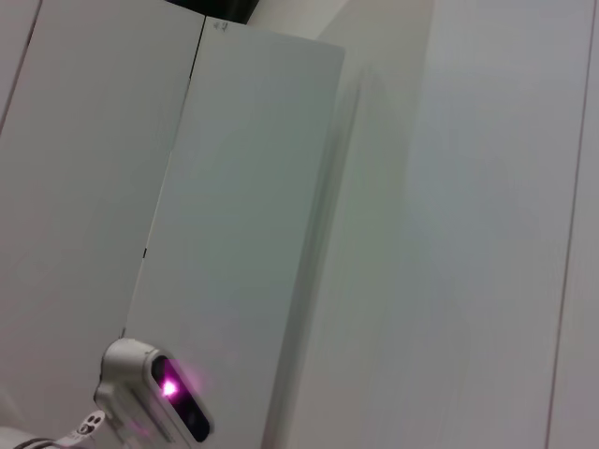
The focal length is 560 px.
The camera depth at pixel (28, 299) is 134 cm.
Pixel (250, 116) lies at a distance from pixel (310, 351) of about 62 cm.
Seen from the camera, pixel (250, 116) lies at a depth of 147 cm.
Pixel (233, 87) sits 148 cm from the camera.
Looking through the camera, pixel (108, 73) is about 143 cm away.
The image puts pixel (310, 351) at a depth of 126 cm.
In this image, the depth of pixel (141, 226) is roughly 142 cm.
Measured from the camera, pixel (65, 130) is 140 cm away.
